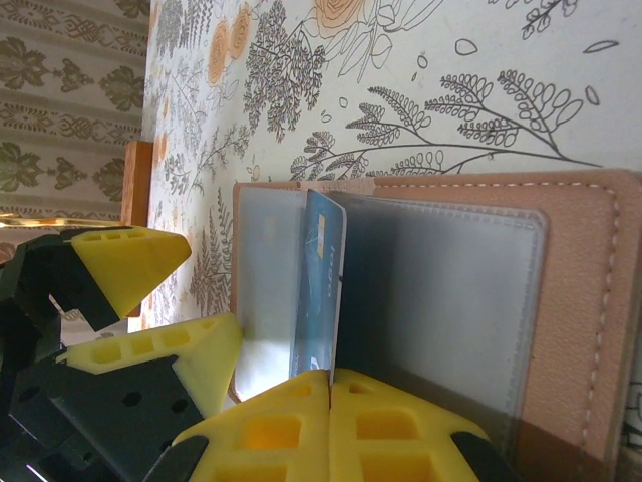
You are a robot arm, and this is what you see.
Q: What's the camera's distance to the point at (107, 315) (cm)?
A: Maybe 23.9 centimeters.
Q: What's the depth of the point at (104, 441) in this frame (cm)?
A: 12.9 centimeters, roughly.
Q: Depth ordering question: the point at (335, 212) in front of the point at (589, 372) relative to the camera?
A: No
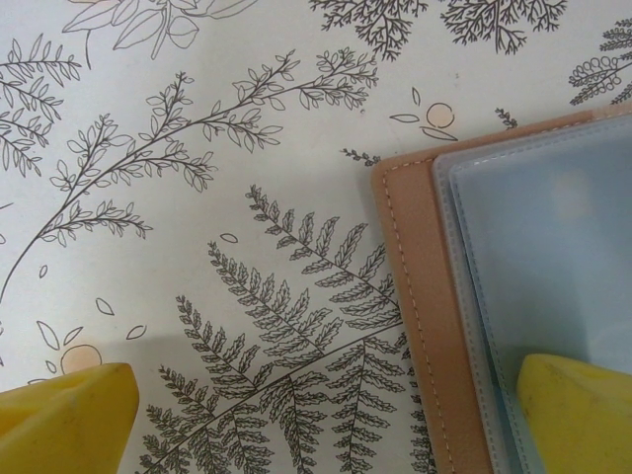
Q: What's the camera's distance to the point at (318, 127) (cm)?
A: Maybe 10.9 centimeters.
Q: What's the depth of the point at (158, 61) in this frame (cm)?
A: 11.3 centimeters, roughly.
